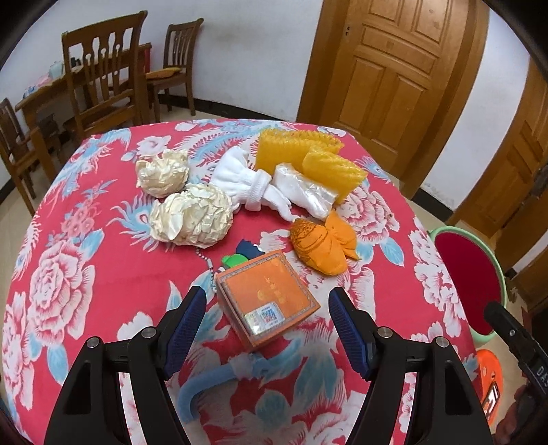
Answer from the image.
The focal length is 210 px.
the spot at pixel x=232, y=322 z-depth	13.1 cm
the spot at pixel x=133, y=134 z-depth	29.7 cm
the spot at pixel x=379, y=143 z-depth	131.9 cm
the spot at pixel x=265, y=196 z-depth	18.9 cm
